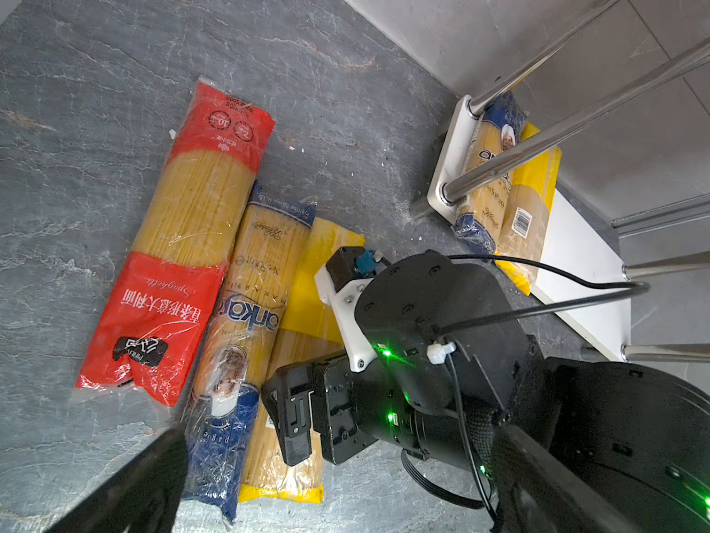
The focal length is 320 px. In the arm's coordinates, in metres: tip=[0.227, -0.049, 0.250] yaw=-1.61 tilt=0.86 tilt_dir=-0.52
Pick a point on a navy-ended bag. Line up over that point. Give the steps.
Navy-ended bag: pixel (252, 302)
Where the gripper would land: (224, 393)
Error right in the picture ≈ 0.018 m
Error up in the picture ≈ 0.075 m
Picture right, in the arm's axes = (cos(yaw), sin(yaw)) = (cos(-1.61), sin(-1.61)) = (-0.039, -0.999)
Picture up, in the arm's axes = (-sin(yaw), cos(yaw)) = (0.999, -0.039)
Move = error right · picture right + error up · picture up = 0.018 · (-0.039, -0.999) + 0.075 · (0.999, -0.039) = (0.074, -0.021) m
New position = tip + move = (0.227, -0.049) + (0.074, -0.021) = (0.301, -0.070) m
Length of the move = √(0.074² + (-0.021)²) = 0.077 m
Lined up before the move (within 0.02 m)? 0.077 ≥ 0.02, so no
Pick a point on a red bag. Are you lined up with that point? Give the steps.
Red bag: pixel (183, 234)
Where the gripper would land: (224, 393)
Error right in the picture ≈ -0.046 m
Error up in the picture ≈ 0.126 m
Picture right, in the arm's axes = (cos(yaw), sin(yaw)) = (cos(-1.61), sin(-1.61)) = (-0.039, -0.999)
Picture up, in the arm's axes = (-sin(yaw), cos(yaw)) = (0.999, -0.039)
Move = error right · picture right + error up · picture up = -0.046 · (-0.039, -0.999) + 0.126 · (0.999, -0.039) = (0.128, 0.041) m
New position = tip + move = (0.227, -0.049) + (0.128, 0.041) = (0.355, -0.008) m
Length of the move = √(0.128² + 0.041²) = 0.134 m
Lined up (within 0.02 m)? 0.134 ≥ 0.02, so no
